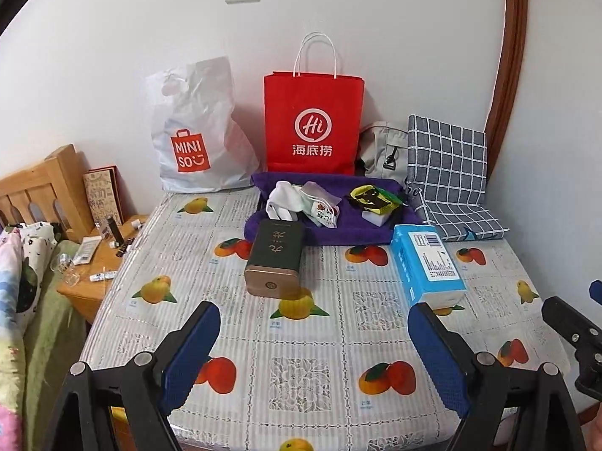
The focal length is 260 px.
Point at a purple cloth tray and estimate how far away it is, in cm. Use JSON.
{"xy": [352, 233], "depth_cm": 47.9}
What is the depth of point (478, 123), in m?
0.682
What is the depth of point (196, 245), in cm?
46.7
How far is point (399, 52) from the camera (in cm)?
55.1
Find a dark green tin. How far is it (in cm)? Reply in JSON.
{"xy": [275, 256], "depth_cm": 38.1}
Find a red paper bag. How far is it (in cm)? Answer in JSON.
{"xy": [313, 127], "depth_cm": 57.1}
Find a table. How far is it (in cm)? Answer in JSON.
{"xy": [310, 380], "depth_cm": 30.0}
